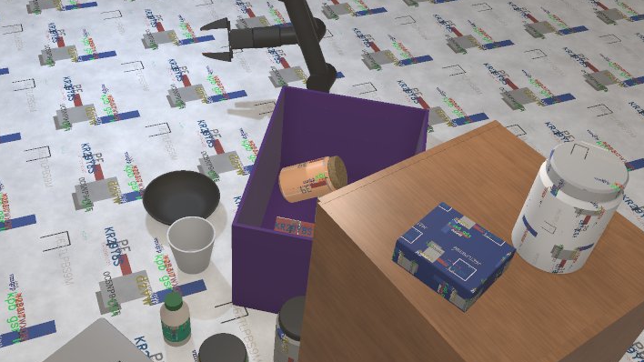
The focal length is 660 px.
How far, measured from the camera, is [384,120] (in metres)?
1.364

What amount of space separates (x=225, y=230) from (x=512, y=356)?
2.829ft

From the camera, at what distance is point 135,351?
111.1 centimetres

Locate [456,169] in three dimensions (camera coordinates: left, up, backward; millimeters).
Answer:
(-146, 12, -730)

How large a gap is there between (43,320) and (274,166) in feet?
1.791

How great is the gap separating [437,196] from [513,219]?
0.258 feet

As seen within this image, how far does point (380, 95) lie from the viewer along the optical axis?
1.730 m

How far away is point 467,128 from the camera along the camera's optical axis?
1662mm

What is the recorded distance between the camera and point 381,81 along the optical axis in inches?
70.00

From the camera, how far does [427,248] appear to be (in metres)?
0.602

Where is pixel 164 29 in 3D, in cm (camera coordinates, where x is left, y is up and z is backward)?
(45.0, 43.2, -187.3)

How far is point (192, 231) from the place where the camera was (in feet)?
4.173

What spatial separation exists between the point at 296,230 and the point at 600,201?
27.92 inches

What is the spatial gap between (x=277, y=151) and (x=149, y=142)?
1.067 feet

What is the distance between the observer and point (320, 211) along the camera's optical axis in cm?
67.5

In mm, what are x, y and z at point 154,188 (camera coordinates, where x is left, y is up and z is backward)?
(355, -16, -1379)

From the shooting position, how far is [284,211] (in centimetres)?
139.5
